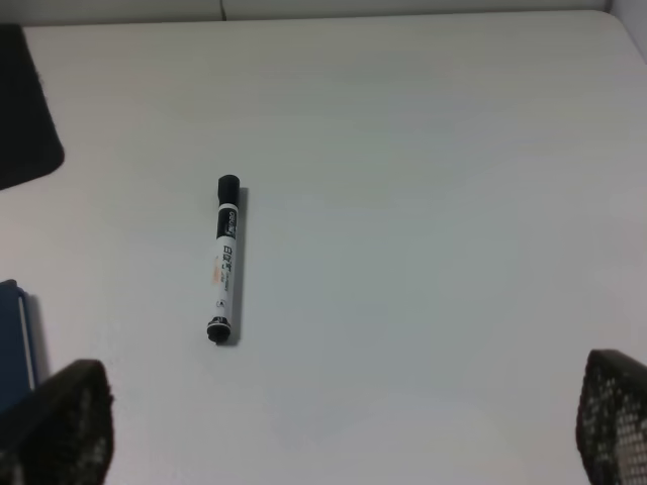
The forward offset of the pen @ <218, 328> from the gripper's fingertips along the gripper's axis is 0.247 m.
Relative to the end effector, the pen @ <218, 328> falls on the left.
